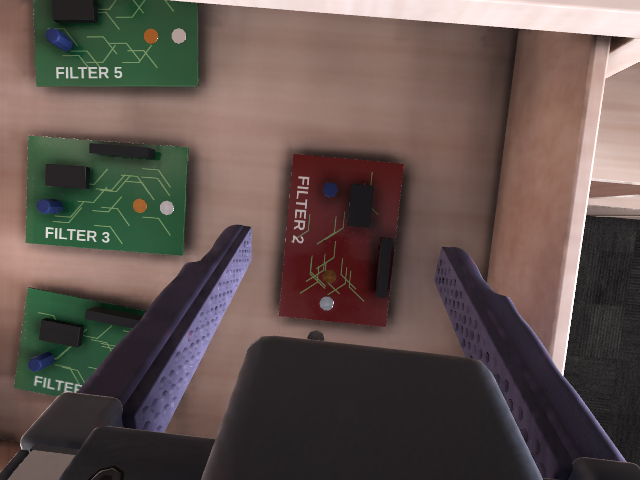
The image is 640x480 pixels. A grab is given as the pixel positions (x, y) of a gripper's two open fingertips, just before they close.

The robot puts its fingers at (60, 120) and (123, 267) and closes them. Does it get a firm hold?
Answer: Yes

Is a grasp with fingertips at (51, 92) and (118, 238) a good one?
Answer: No

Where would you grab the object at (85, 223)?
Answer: [[107, 269], [113, 122]]

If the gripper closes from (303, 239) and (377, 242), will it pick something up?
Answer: No

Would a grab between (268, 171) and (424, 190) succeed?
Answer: Yes

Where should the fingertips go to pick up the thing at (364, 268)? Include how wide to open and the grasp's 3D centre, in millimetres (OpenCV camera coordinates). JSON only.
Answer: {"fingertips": [[267, 233], [413, 248]], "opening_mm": 82, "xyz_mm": [11, 1, 216]}

